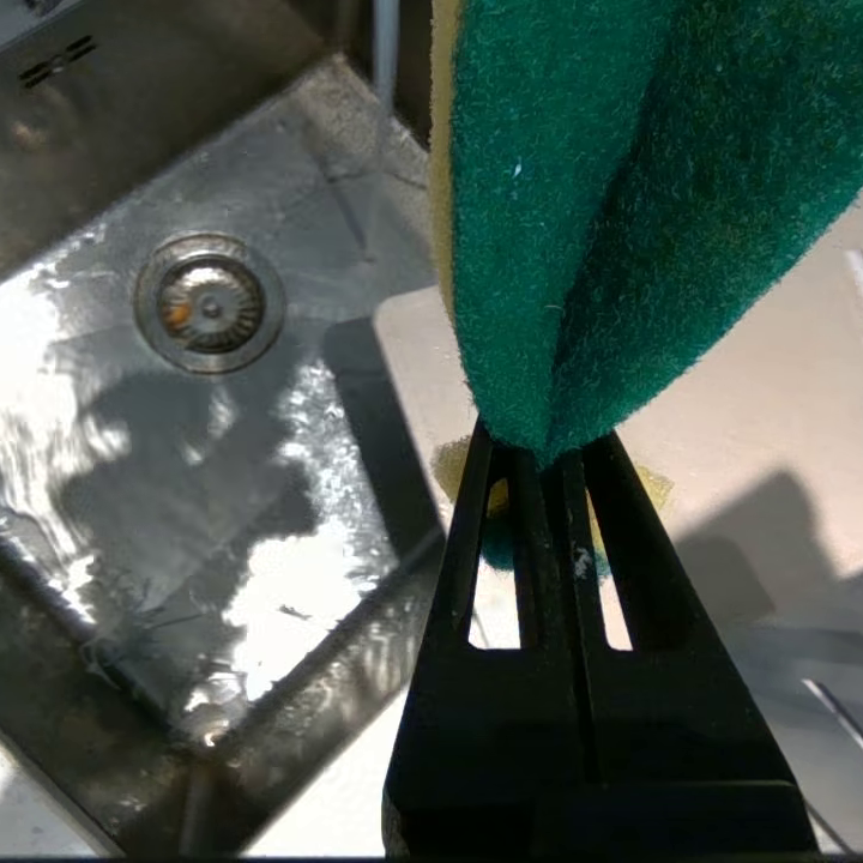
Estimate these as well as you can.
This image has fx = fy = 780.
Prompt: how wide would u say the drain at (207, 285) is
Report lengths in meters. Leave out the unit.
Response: 0.114

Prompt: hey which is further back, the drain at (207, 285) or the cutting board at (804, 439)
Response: drain

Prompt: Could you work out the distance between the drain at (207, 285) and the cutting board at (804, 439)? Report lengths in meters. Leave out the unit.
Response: 0.464

